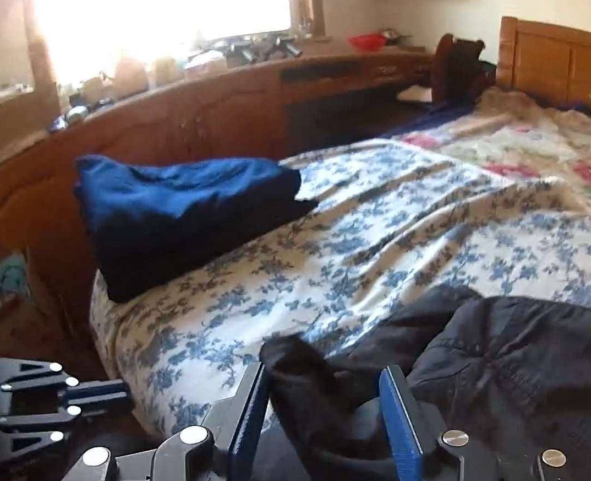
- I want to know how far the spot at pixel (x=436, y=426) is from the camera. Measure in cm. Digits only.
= 7.3
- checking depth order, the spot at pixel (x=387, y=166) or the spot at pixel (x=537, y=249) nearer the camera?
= spot at pixel (x=537, y=249)
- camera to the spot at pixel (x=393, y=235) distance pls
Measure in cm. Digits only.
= 48.8
